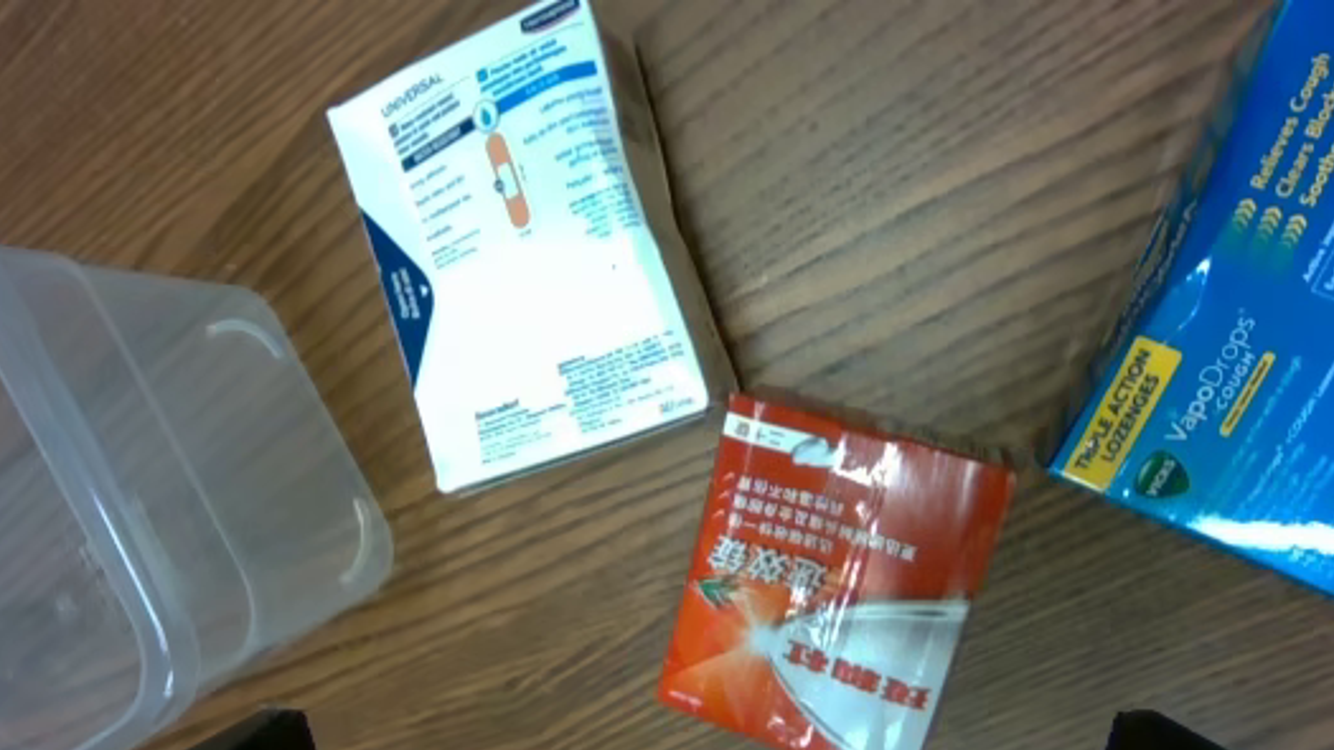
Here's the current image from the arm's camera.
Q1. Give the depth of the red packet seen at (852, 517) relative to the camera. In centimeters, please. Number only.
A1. 20.2

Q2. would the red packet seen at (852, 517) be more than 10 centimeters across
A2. No

